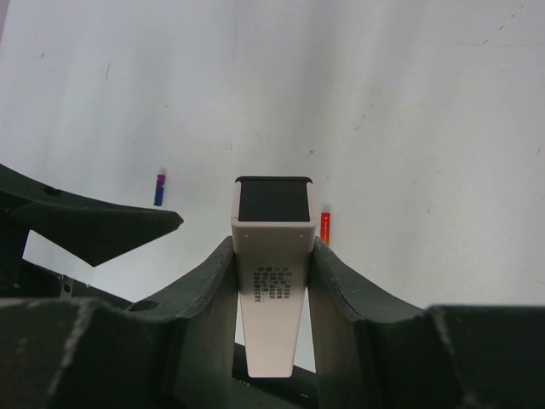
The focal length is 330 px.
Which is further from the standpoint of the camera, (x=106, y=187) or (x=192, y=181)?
(x=106, y=187)

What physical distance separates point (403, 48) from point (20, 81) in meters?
0.59

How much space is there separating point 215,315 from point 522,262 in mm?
350

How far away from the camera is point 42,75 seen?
21.02 inches

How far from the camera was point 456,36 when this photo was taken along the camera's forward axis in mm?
354

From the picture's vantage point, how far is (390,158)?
36.8cm

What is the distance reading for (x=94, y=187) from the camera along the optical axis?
491 millimetres

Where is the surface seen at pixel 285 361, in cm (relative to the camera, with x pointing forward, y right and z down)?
(18.5, 0.5, 8.7)

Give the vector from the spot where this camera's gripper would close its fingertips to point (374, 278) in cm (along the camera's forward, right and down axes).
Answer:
(21.6, 10.9, 6.2)

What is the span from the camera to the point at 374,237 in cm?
36.8

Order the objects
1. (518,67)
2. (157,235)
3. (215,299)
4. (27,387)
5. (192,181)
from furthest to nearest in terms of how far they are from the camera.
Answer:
(192,181)
(518,67)
(157,235)
(215,299)
(27,387)

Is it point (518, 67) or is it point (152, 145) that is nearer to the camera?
point (518, 67)

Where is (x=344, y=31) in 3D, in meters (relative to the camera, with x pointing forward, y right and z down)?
(0.391, 0.081, -0.208)

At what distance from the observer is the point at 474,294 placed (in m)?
0.34

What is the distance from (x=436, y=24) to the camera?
0.36 meters

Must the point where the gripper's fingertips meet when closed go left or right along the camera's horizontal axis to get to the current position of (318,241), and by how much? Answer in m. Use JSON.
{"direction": "right", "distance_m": 0.019}

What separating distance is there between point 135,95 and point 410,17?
0.37m

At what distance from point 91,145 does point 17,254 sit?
34.4cm

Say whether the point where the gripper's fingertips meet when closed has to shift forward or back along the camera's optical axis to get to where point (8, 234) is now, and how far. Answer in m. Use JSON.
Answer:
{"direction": "forward", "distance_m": 0.048}

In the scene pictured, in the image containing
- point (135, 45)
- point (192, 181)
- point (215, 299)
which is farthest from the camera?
point (135, 45)

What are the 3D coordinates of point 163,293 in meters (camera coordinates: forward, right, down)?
(0.086, -0.029, 0.022)

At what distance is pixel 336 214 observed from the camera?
0.38 m

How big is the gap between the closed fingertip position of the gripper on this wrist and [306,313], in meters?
0.26

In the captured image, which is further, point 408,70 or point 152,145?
point 152,145

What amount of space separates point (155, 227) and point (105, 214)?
3.4cm

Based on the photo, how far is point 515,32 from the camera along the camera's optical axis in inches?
13.27

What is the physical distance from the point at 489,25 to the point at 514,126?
0.11 metres
